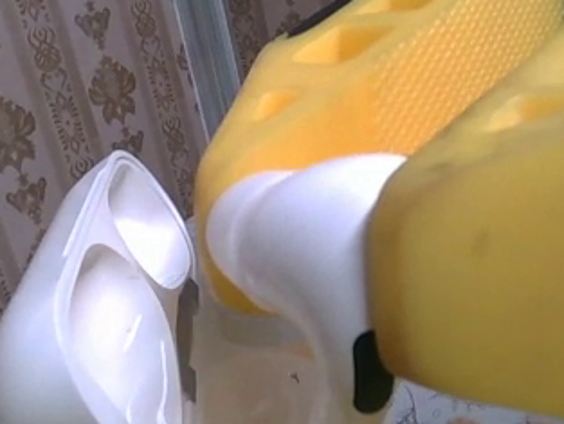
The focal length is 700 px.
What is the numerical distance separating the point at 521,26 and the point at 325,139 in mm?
35

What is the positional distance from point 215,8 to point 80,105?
210 mm

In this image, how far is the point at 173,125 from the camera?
82.9 cm

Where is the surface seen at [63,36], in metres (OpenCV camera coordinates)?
(-0.217, -0.174, 0.694)

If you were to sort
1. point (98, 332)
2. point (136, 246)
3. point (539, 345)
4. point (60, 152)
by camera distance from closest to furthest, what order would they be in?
point (539, 345) → point (98, 332) → point (136, 246) → point (60, 152)

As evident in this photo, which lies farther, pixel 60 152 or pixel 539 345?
pixel 60 152

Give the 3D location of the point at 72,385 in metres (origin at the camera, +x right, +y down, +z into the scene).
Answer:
(-0.017, 0.014, 0.056)

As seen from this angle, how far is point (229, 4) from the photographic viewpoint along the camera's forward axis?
82.2 cm

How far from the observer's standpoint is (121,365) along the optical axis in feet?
0.221

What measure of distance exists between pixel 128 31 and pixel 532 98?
2.495ft

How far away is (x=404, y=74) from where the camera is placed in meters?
0.075

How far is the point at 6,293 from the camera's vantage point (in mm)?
649

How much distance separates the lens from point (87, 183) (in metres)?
0.091

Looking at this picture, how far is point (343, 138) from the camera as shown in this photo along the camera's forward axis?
0.071 m

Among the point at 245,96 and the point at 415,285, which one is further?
the point at 245,96

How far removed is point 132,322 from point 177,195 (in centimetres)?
77.2

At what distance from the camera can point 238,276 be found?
61 millimetres

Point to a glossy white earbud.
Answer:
(283, 249)
